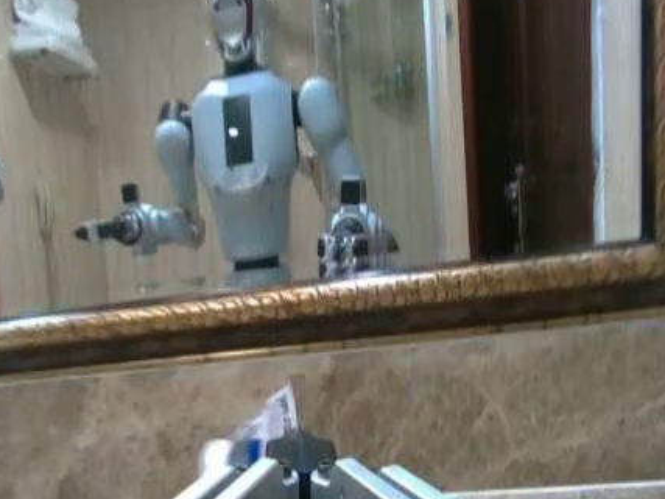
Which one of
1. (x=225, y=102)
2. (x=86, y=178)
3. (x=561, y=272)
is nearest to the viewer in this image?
(x=561, y=272)

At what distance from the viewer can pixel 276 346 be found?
526 millimetres

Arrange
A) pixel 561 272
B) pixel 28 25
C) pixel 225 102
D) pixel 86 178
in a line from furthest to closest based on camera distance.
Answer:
pixel 86 178 → pixel 28 25 → pixel 225 102 → pixel 561 272

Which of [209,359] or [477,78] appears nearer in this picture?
[209,359]

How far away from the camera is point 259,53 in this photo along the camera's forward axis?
3.879 feet

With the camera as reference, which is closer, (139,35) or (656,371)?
(656,371)

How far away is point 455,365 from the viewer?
20.55 inches

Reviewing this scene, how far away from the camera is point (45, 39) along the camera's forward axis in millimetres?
1781

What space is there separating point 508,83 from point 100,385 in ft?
3.42

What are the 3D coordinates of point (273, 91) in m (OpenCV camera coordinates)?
(-0.136, -0.264, 1.143)

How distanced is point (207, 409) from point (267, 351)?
0.08 meters

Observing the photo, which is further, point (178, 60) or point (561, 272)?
point (178, 60)

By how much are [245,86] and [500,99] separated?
0.59 m

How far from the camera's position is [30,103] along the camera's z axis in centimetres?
184.0

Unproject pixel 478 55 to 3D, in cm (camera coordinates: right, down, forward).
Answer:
(33.5, -33.7, 124.8)

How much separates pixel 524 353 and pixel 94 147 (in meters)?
2.17

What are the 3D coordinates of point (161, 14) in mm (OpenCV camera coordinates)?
(-763, -779, 2211)

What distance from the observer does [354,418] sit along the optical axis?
1.726ft

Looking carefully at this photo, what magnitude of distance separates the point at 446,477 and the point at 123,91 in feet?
6.95

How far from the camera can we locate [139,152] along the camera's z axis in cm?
222.1

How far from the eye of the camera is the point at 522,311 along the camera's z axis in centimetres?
51.7

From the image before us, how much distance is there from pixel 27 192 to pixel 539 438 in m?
1.89

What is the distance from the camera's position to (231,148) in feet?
3.71
